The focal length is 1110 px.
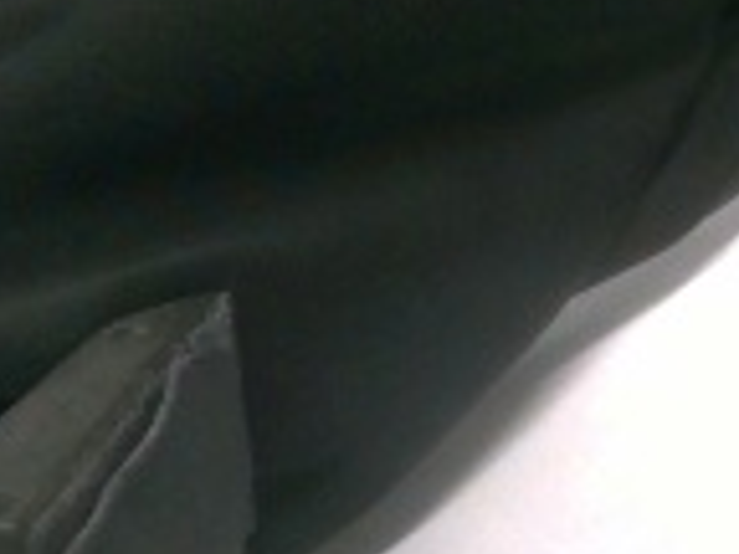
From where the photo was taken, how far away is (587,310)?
0.130 meters

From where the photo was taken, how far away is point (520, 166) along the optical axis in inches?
5.15

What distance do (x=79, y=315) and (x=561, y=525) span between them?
5.7cm

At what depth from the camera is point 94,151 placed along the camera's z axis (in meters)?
0.106

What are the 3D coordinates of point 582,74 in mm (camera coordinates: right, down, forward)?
(27, -26, 138)

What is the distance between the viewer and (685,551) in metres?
0.124

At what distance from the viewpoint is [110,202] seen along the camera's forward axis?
10.9 centimetres

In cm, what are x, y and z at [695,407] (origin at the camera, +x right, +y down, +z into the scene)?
(4.1, 1.6, 13.3)

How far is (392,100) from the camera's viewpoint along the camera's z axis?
4.78 inches

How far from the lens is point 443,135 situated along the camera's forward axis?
0.127m

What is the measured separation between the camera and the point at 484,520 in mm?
124

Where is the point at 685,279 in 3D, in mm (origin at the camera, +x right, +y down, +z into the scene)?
(40, 0, 135)

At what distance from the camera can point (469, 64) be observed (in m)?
0.126
